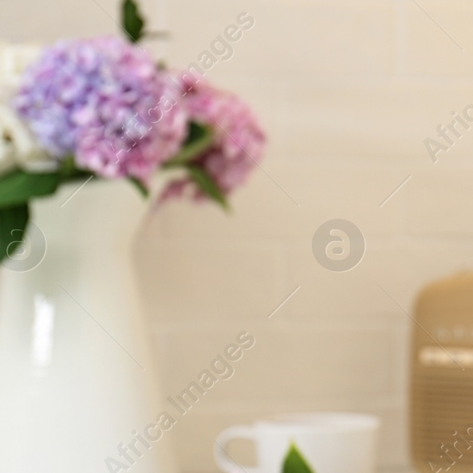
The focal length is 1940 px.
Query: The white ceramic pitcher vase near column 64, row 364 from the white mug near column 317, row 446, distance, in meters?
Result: approximately 0.22 metres
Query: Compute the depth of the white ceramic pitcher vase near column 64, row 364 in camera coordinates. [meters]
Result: approximately 1.60 metres
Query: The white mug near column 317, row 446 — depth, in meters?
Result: approximately 1.57 metres
